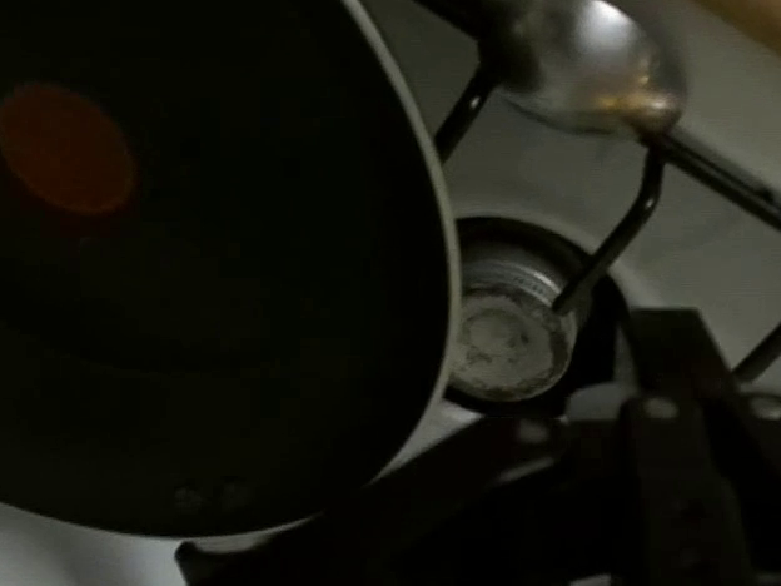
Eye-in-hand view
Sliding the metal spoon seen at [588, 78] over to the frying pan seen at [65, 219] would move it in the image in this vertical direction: down.
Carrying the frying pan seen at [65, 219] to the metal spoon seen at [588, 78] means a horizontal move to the right in the frame.
